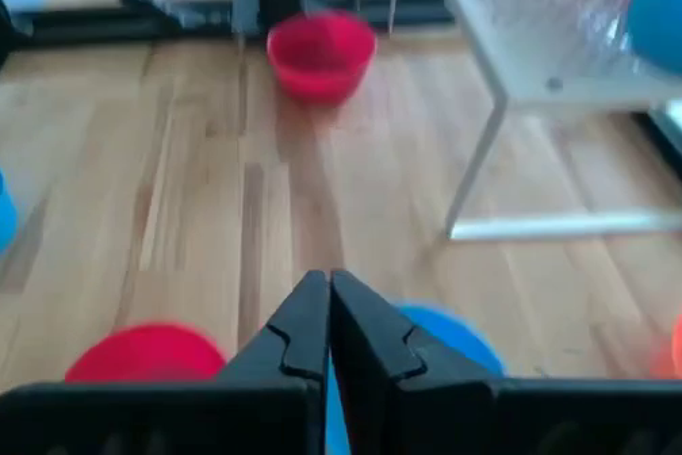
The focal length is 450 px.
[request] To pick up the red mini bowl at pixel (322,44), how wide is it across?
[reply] The red mini bowl at pixel (322,44): about 11.2 centimeters.
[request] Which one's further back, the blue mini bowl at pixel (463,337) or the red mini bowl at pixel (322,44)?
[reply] The red mini bowl is further away.
